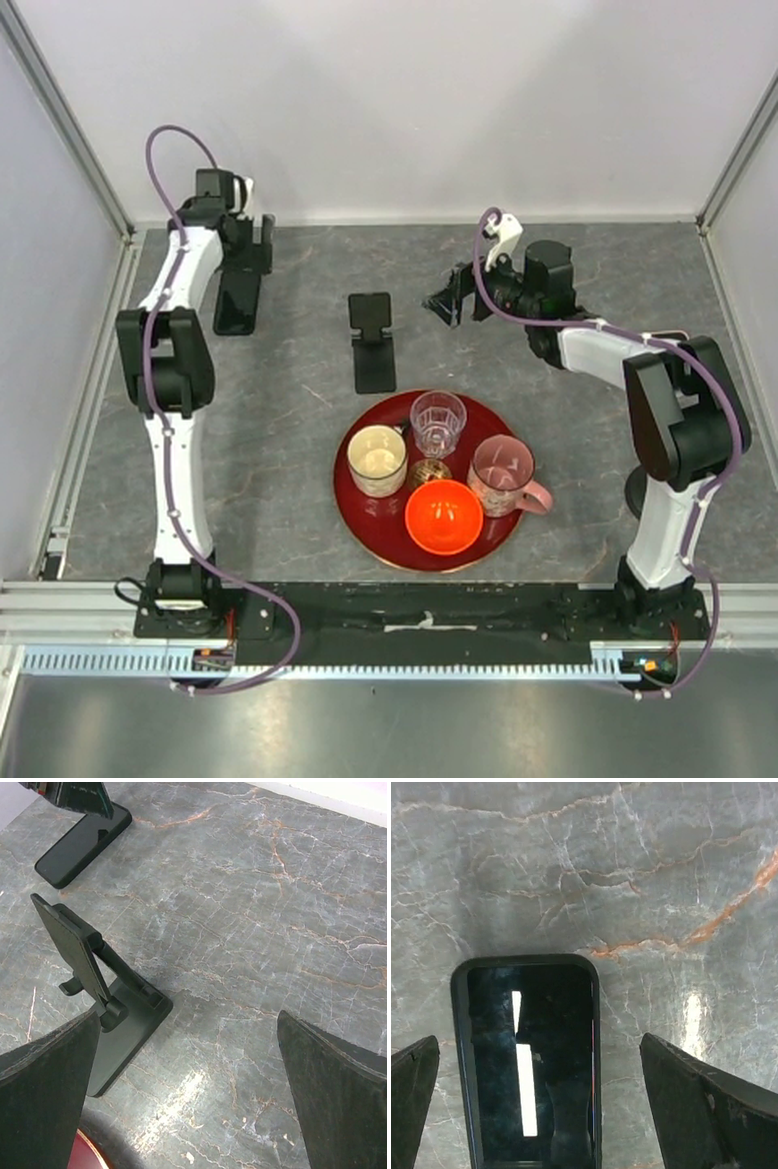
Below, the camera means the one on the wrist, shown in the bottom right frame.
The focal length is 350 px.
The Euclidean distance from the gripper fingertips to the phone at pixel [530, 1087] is 5.3 cm.
